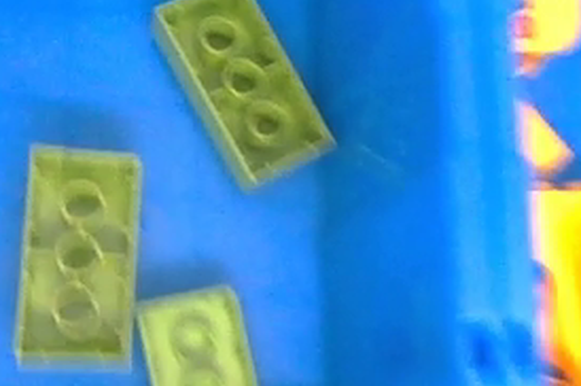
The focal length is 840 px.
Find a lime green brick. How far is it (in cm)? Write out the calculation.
Position in the image: (77, 291)
Endpoints: (72, 362), (85, 151)
Span in pixels = √((85 − 72)² + (362 − 151)²) = 211 px
Physical span ≈ 6.4 cm
Depth = focal length × physical span ÷ span in pixels = 840 × 6.4 ÷ 211 = 25.5 cm
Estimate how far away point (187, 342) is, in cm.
26.8
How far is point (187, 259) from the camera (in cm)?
28.1
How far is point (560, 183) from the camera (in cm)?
33.5
